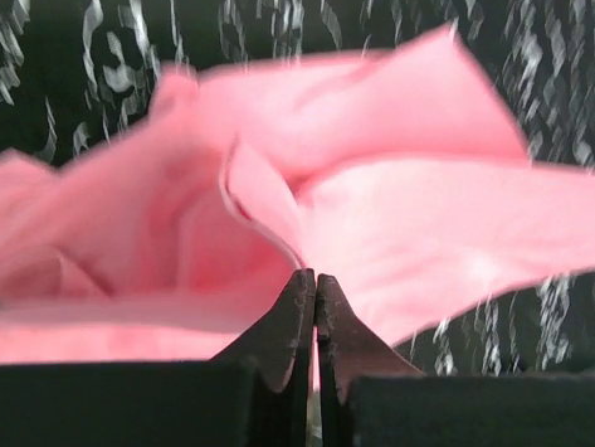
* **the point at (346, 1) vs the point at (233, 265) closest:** point at (233, 265)
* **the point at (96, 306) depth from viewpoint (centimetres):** 28.7
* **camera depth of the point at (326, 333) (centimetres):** 9.5
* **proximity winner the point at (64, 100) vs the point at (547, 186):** point at (64, 100)
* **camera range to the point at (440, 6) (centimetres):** 47.5
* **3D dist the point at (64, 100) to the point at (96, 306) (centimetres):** 13.3
